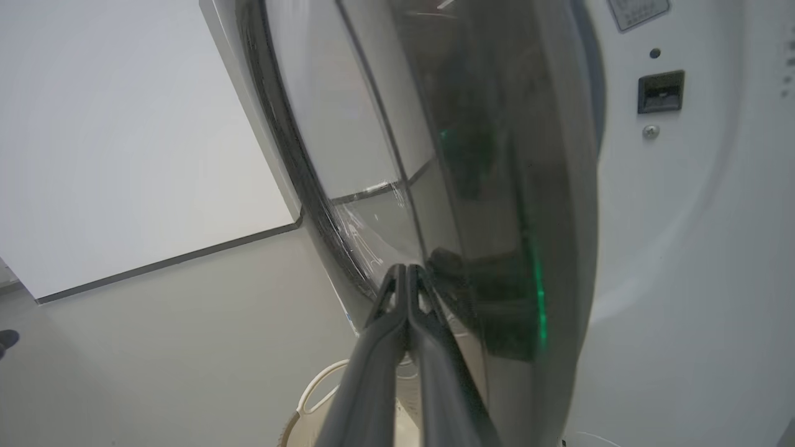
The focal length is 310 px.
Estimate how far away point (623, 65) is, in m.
0.16
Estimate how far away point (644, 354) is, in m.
0.21
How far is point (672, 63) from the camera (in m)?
0.15
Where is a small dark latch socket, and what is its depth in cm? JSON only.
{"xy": [661, 90], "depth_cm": 15.4}
